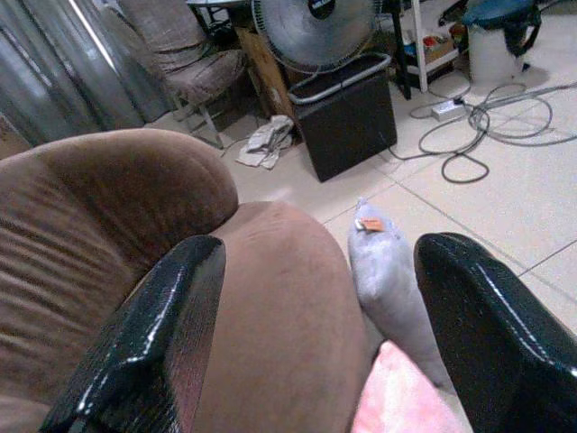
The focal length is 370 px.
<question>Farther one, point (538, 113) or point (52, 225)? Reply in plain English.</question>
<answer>That would be point (538, 113).</answer>
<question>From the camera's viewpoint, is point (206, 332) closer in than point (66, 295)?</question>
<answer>Yep</answer>
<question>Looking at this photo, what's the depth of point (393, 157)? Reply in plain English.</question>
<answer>Its depth is about 1.47 meters.</answer>
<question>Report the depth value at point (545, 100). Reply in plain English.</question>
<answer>1.42 meters, roughly.</answer>
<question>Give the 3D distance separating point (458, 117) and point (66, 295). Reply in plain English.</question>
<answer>Around 1.49 meters.</answer>
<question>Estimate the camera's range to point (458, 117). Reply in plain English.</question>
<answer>It's roughly 1.52 meters from the lens.</answer>
